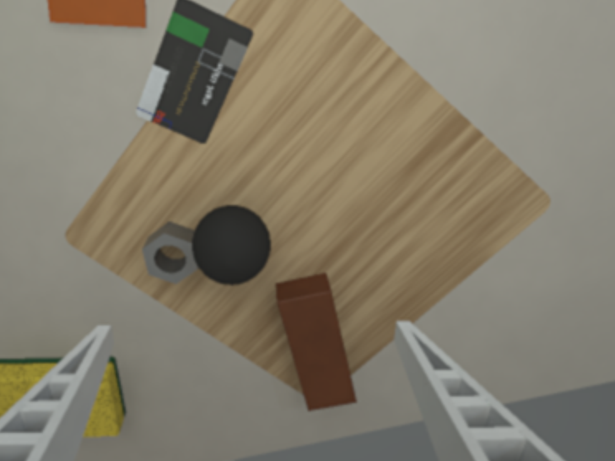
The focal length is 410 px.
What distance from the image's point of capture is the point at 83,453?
0.42 m

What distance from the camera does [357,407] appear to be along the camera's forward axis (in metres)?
0.43

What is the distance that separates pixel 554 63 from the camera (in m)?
0.29

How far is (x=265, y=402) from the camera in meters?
0.41

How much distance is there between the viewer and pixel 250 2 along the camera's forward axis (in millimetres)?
245

